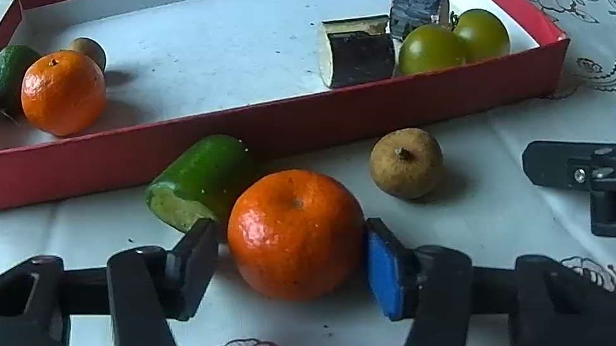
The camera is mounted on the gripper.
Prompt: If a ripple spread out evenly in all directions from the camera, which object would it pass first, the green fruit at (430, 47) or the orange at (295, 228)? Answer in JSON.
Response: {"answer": "the orange"}

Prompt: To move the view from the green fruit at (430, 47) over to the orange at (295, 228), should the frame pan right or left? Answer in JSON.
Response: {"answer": "left"}

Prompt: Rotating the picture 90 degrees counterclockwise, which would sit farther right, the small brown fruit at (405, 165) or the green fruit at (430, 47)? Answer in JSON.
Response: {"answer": "the small brown fruit"}

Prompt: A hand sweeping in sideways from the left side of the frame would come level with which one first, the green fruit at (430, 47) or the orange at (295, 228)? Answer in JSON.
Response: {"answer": "the orange"}

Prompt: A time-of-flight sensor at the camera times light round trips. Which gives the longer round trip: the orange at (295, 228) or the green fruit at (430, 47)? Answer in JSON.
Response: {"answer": "the green fruit"}

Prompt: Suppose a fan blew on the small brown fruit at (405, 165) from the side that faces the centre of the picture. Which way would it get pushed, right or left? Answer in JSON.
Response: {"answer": "right"}

